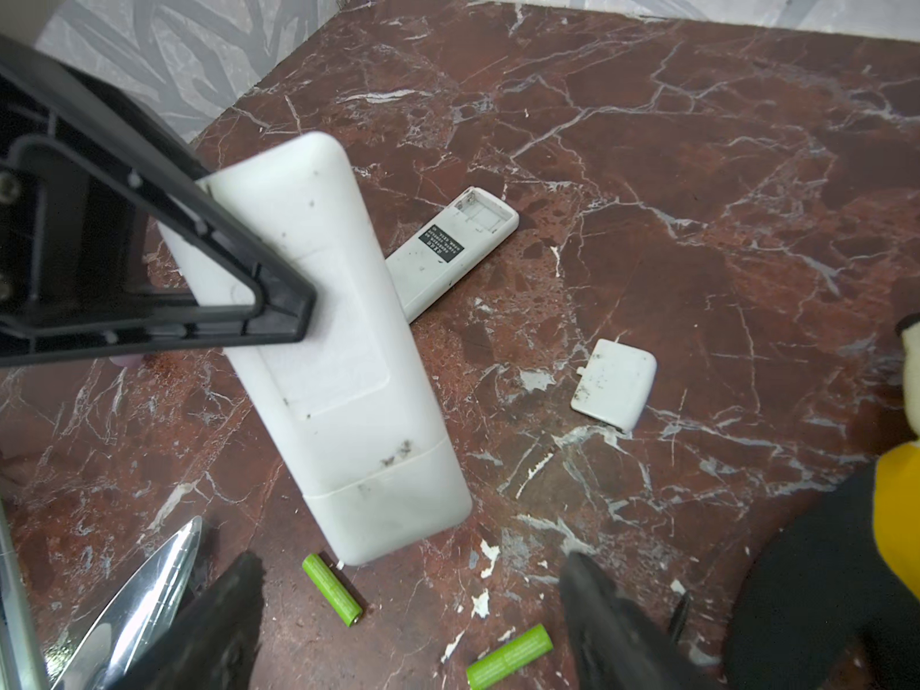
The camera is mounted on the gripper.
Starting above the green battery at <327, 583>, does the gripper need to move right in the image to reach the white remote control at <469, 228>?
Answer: yes
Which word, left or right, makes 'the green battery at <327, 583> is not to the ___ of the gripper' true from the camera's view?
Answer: right
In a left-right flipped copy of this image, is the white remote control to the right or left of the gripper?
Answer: left
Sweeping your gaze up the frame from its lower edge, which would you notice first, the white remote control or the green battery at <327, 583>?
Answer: the green battery
